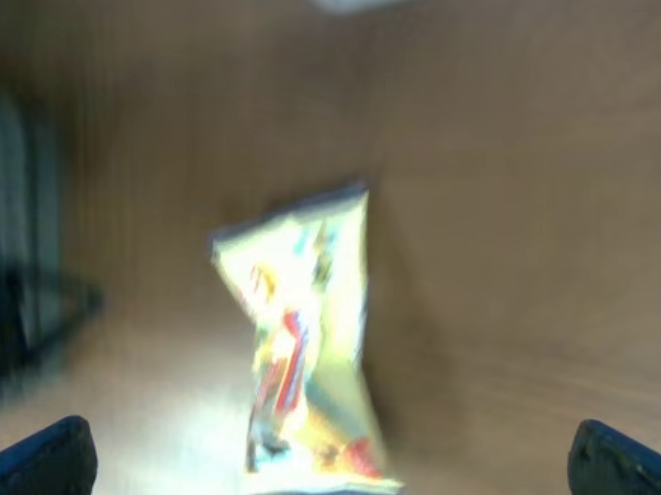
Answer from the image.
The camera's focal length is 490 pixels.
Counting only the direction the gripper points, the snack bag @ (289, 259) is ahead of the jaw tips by 27 cm.
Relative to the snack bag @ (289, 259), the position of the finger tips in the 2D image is lower.
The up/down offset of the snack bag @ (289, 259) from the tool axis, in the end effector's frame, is 8 cm down.
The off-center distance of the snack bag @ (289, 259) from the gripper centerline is 3 cm to the left.
